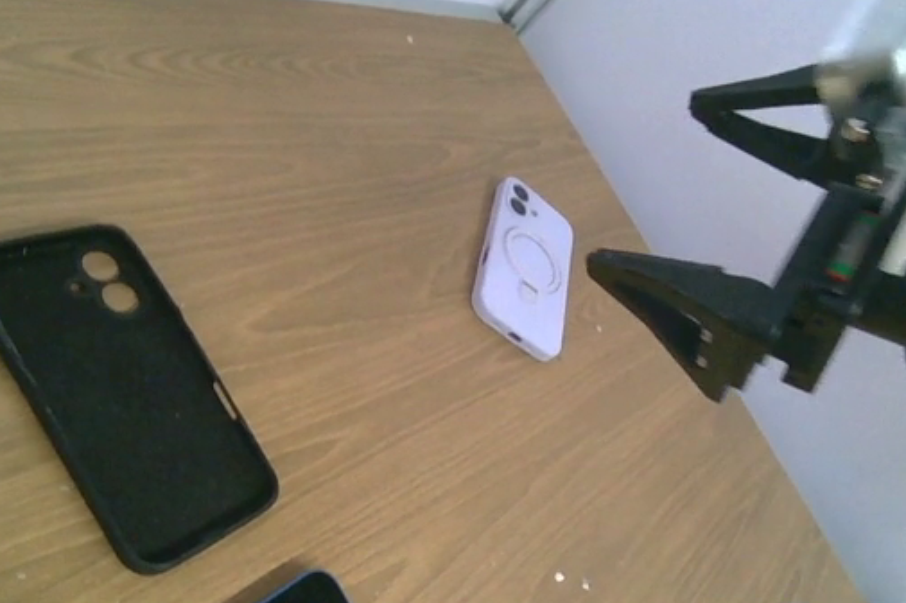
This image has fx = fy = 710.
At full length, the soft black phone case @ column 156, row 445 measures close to 151 millimeters.
